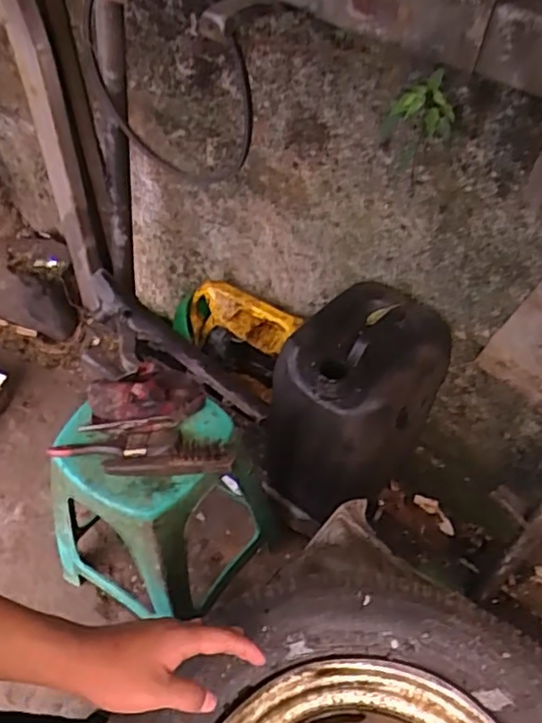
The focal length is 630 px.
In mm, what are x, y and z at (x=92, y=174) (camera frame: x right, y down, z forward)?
(-353, -369, 1270)

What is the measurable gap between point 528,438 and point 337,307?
0.420 meters

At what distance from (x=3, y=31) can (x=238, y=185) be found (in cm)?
58.4

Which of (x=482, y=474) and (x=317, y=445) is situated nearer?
(x=317, y=445)

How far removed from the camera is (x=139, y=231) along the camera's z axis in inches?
56.67

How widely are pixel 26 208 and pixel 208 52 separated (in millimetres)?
842

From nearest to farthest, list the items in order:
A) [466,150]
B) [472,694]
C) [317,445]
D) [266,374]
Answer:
[472,694] → [466,150] → [317,445] → [266,374]

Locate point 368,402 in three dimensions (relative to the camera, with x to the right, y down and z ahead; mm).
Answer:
(146, 62, 945)

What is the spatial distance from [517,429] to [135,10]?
98.8 centimetres

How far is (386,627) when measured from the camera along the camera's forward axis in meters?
0.587

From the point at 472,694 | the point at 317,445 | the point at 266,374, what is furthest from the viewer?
the point at 266,374

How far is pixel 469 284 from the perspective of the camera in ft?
3.349

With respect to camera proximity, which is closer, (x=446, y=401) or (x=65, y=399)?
(x=446, y=401)

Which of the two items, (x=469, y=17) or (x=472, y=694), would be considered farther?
(x=469, y=17)

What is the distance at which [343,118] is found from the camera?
97.4cm

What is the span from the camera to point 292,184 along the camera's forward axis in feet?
3.674

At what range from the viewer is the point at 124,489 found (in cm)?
93.9

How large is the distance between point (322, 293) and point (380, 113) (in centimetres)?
38.3

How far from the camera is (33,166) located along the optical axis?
58.21 inches

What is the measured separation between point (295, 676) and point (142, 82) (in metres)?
1.034

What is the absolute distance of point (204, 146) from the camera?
1167 millimetres

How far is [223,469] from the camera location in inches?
36.43

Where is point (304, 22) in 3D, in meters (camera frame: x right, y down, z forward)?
(0.045, -0.451, 0.866)
